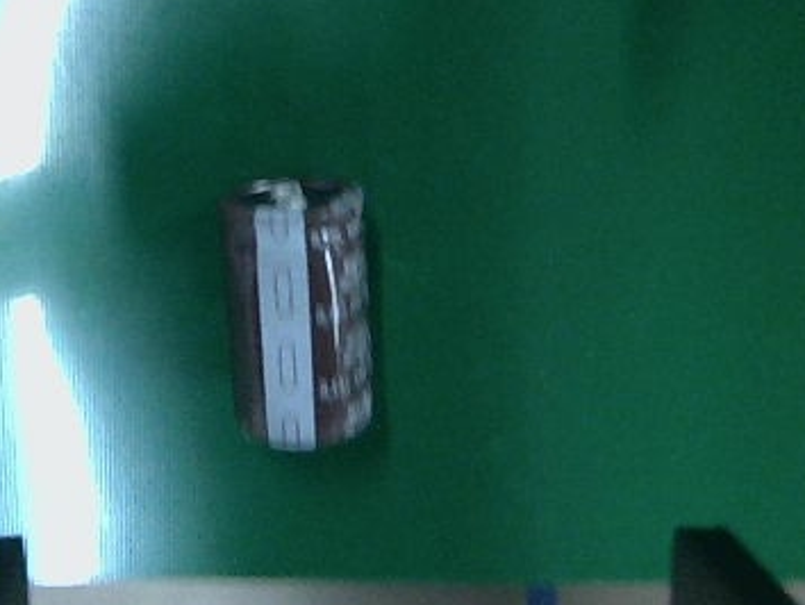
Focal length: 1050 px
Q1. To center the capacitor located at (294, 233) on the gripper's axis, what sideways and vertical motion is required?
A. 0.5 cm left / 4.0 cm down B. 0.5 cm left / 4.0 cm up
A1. B

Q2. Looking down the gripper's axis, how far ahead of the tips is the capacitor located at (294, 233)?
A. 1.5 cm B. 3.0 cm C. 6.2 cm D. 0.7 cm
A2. C

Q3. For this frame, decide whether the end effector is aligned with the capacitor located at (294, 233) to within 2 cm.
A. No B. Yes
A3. A

